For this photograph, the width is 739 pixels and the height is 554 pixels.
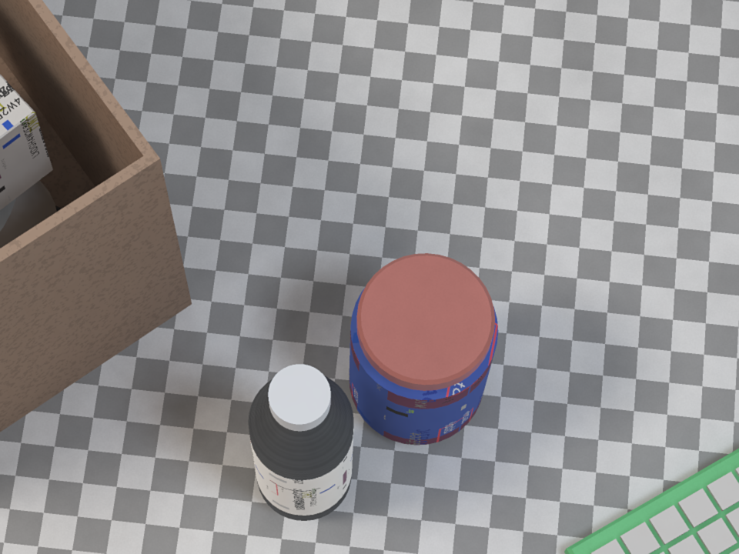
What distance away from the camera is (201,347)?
1113 mm

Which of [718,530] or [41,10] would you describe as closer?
[41,10]

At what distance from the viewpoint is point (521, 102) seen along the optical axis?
116.6 cm

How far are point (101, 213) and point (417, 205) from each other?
27.0 cm

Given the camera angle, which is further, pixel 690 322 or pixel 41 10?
pixel 690 322

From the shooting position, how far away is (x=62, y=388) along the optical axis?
110.1 centimetres

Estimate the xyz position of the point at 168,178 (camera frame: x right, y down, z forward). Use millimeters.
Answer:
(-119, -58, 1146)

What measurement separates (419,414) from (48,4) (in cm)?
36.2

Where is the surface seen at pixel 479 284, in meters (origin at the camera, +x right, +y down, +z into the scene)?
(0.057, 0.004, 1.000)

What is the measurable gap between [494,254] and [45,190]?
0.263 meters

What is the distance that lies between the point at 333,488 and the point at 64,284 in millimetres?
183

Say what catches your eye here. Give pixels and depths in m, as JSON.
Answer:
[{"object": "jar", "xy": [421, 348], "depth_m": 0.988}]

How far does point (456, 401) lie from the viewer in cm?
101.7

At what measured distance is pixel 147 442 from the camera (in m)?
1.094

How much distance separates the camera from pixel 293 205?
44.97 inches

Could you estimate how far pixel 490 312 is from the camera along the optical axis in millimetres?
995

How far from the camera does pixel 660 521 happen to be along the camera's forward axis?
106.7 cm

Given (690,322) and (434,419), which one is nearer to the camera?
(434,419)
